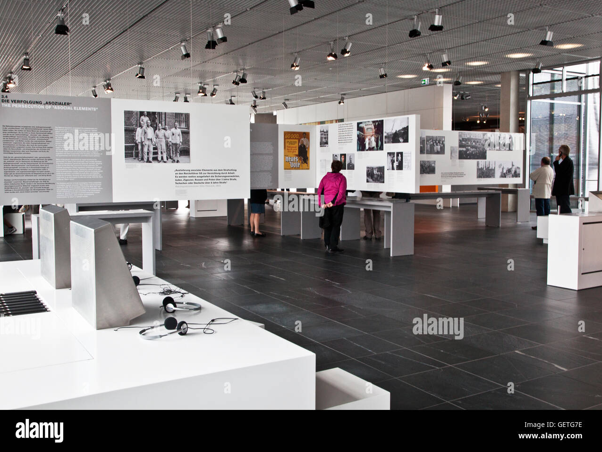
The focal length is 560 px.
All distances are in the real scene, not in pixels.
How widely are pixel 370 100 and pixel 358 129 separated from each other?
1069cm

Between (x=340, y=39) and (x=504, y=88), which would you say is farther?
(x=504, y=88)

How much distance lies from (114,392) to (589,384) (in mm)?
3184

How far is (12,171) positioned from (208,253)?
4.29 m

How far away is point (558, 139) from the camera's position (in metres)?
16.5

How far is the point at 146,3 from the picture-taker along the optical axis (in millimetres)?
9756

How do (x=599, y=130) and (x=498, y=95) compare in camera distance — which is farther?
(x=498, y=95)

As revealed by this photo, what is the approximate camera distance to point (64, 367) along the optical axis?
1.96 metres

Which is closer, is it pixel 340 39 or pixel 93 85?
pixel 340 39

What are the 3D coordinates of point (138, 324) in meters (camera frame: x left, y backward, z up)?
(0.73, -2.52, -0.44)

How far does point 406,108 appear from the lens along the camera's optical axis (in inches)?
763

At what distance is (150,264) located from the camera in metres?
7.32

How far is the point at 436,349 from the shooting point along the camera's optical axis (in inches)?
175

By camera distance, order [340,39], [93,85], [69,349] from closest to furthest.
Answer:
[69,349] < [340,39] < [93,85]

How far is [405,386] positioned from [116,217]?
4.49 metres

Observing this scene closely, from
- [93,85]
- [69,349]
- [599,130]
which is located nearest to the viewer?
[69,349]

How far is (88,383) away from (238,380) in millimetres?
488

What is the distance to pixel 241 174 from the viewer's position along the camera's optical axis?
6.79 m

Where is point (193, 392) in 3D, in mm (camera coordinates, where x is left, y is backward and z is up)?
(359, -1875, -555)

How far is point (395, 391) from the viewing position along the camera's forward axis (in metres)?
3.58

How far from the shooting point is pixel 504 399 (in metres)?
3.43

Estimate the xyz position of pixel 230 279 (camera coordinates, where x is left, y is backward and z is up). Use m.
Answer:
(0.93, -7.39, -0.70)

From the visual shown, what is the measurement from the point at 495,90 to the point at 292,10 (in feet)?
48.0
